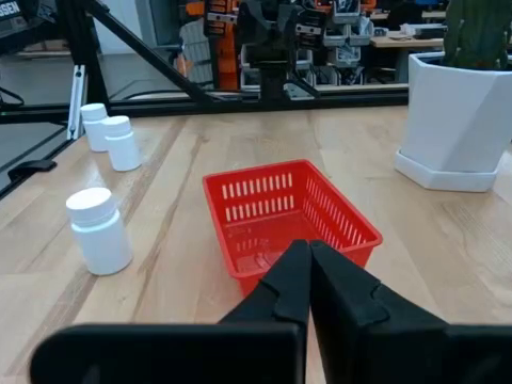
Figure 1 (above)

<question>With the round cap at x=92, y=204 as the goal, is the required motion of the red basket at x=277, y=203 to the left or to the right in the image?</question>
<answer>left</answer>
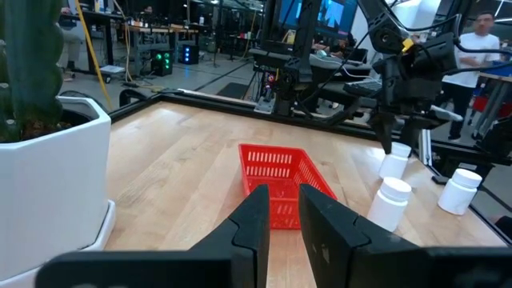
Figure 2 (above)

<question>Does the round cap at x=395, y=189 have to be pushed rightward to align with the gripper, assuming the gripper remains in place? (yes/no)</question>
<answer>No.</answer>
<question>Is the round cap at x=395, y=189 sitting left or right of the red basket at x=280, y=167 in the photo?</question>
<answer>right</answer>
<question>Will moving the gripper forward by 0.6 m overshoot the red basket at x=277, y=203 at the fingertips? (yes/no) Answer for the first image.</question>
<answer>Yes.</answer>
